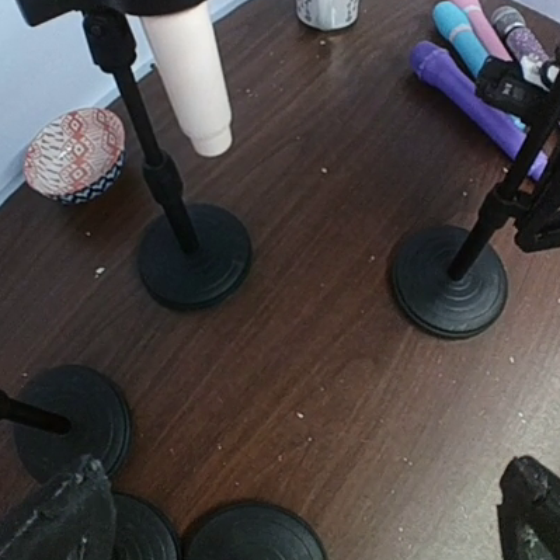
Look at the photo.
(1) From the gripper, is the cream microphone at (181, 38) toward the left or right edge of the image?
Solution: left
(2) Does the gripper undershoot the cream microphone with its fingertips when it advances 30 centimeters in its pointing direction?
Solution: nope
